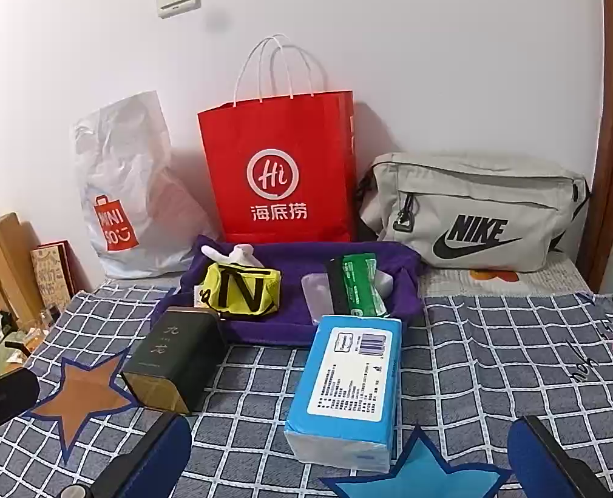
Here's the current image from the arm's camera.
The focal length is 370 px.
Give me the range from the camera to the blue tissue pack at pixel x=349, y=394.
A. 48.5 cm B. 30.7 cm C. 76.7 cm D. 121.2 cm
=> B
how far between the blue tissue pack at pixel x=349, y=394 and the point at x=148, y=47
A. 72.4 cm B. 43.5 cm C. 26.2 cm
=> A
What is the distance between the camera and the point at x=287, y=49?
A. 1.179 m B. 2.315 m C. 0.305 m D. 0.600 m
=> D
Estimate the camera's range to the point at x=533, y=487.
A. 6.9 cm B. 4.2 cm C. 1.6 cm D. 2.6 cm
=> A
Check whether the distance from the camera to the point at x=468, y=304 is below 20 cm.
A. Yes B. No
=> B
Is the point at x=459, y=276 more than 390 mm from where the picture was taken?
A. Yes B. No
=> A
